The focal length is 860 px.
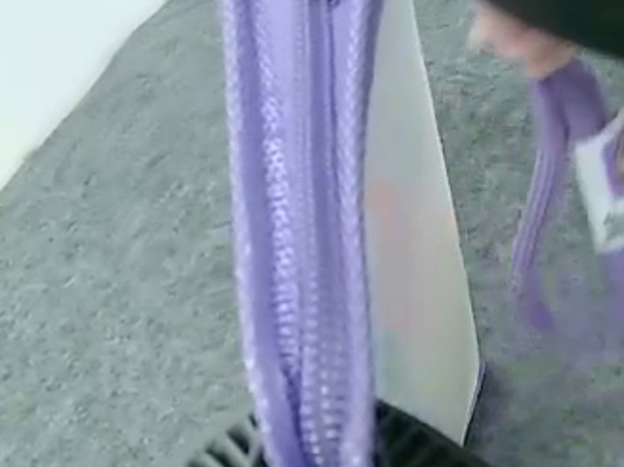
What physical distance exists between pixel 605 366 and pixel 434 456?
0.700 feet

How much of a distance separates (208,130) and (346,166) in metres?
0.367

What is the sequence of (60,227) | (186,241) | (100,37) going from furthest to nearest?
1. (100,37)
2. (60,227)
3. (186,241)

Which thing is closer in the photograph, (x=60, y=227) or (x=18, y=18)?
(x=60, y=227)

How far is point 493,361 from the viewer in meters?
0.317

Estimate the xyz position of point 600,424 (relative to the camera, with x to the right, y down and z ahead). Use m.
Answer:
(0.098, 0.065, 0.286)

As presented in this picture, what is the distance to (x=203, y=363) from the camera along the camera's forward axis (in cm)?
37.6

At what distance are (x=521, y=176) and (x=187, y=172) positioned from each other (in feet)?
0.594

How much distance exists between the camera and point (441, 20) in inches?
17.53

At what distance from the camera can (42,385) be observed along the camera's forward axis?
0.408 m

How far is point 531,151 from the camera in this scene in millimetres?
368

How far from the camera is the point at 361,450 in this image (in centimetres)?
9.9

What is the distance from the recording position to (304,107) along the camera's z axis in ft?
0.383

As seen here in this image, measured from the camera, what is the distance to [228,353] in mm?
373

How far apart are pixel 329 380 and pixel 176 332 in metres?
0.301

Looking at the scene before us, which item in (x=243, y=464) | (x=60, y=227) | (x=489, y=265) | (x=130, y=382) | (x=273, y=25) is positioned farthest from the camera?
(x=60, y=227)

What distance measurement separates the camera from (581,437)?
286 mm

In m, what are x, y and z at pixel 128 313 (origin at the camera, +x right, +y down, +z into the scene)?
(-0.086, 0.038, 0.414)

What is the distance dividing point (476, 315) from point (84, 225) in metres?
0.231

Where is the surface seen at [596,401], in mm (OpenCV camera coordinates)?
(99, 58, 291)

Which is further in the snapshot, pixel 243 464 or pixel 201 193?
pixel 201 193

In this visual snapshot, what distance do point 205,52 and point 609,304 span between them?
0.298 meters
